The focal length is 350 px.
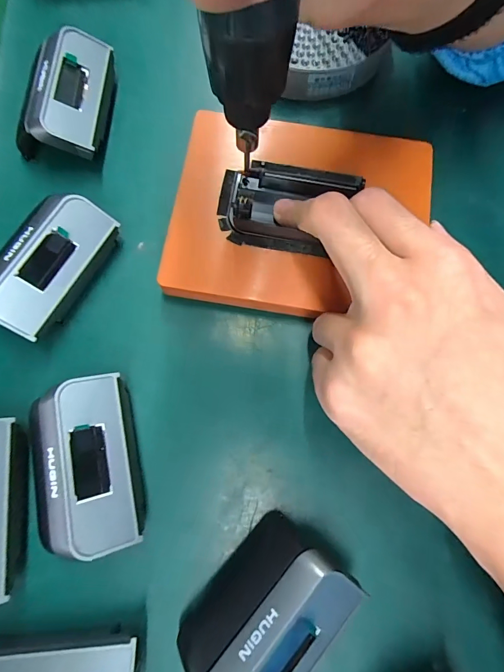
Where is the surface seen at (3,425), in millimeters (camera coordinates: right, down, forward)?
(-113, 41, 159)

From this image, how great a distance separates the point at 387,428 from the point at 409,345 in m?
0.031

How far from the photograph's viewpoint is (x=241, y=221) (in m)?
0.189

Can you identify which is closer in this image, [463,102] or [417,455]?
[417,455]

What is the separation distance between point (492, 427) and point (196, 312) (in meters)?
0.144

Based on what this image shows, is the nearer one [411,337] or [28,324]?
[411,337]

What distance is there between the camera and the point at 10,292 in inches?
6.54

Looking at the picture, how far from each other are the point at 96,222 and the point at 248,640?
0.654 ft

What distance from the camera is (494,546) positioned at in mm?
123

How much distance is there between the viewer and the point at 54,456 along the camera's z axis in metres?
0.152

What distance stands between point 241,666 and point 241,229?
0.619ft

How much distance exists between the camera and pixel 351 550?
17.9 cm

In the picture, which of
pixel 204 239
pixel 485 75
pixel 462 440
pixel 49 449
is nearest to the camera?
pixel 462 440

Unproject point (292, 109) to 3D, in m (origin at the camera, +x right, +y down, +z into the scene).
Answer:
(0.026, -0.147, 0.226)

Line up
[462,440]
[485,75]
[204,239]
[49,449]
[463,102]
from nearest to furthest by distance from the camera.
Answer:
[462,440] < [49,449] < [204,239] < [485,75] < [463,102]

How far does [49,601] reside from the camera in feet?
0.542

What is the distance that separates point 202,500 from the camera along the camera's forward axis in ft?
0.585

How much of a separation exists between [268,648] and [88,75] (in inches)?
11.85

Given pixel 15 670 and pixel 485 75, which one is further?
pixel 485 75

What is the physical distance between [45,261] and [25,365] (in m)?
0.055

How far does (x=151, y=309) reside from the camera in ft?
0.646

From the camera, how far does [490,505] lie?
12.2 centimetres

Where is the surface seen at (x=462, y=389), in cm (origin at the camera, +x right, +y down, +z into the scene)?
(7.1, 1.8, 12.4)
